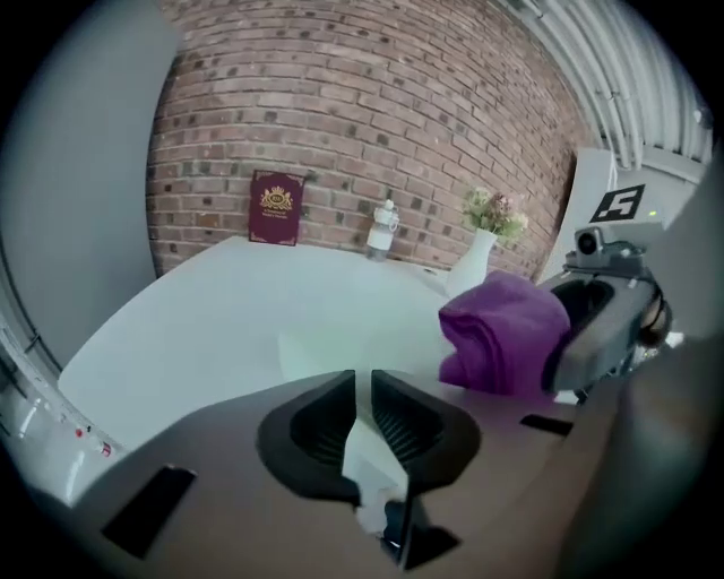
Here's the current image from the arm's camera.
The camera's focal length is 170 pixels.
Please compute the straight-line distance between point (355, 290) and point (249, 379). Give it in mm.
About 261 millimetres apart.

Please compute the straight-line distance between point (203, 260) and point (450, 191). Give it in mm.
About 842 millimetres apart.

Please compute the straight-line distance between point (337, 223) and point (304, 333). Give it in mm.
About 452 millimetres apart.

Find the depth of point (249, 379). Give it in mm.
Estimated at 143 millimetres.

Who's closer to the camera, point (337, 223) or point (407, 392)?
That would be point (407, 392).

